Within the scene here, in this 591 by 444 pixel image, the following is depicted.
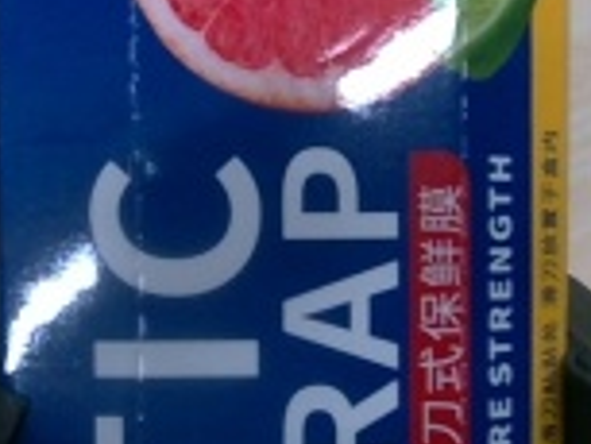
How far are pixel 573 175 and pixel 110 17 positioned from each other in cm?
13.1

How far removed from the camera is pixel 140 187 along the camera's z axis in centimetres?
7.7

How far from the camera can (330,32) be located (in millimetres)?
80

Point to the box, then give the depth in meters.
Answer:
(268, 279), 0.078 meters

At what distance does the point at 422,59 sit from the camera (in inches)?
3.20

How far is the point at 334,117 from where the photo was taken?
80 mm

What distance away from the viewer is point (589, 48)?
0.601ft

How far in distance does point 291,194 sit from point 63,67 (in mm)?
24

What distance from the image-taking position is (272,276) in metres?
0.08

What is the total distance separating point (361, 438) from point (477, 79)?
0.04m

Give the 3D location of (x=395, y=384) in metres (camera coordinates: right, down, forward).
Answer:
(0.009, 0.015, 0.080)

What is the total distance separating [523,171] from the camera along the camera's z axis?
0.273 ft

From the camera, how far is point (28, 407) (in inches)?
2.94

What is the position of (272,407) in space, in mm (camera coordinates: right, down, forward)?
(-2, 17, 78)
